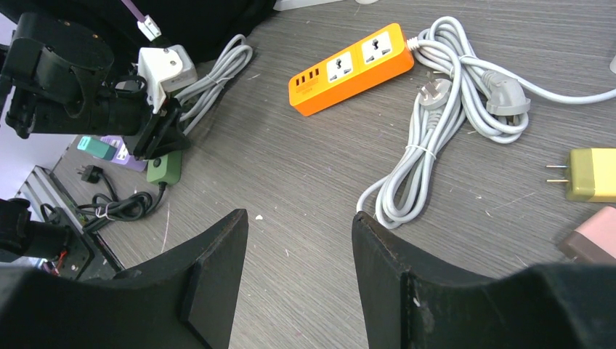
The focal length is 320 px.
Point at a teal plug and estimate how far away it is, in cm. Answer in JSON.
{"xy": [96, 148], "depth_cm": 52.6}
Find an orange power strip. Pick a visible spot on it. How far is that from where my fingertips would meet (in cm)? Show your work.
Where the fingertips would meet: at (297, 216), depth ≈ 14.9 cm
Orange power strip: at (375, 59), depth ≈ 35.7 cm
Forward = object depth − fingertip depth = 35.7 − 14.9 = 20.8 cm
Right of the fingertips ≈ 8.4 cm
Down from the fingertips ≈ -15.3 cm
Distance = √(forward² + right² + down²) = √(20.8² + 8.4² + (-15.3)²) = 27.2 cm
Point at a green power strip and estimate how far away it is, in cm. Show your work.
Pixel: (165, 165)
Edges: (148, 166), (180, 168)
Size in the image = √((180 − 148)² + (168 − 166)²) = 32 px
Actual size ≈ 5.4 cm
Depth = focal length × actual size / size in the image = 320 × 5.4 / 32 = 54.0 cm
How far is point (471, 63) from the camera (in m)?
0.314
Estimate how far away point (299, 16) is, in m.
0.513
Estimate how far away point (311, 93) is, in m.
0.399
